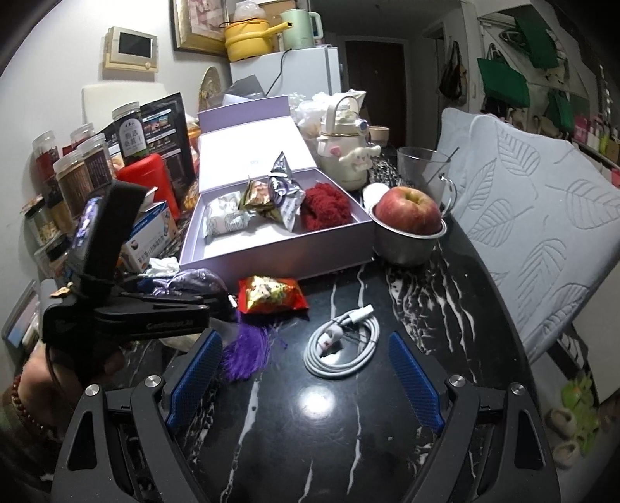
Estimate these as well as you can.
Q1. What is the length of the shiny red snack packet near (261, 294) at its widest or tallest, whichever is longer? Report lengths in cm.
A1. 6.2 cm

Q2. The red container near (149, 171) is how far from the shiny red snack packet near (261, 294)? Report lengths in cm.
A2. 33.2 cm

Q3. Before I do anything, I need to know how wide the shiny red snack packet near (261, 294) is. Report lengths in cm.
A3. 3.3 cm

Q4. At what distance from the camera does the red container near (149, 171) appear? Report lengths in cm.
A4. 34.1 cm

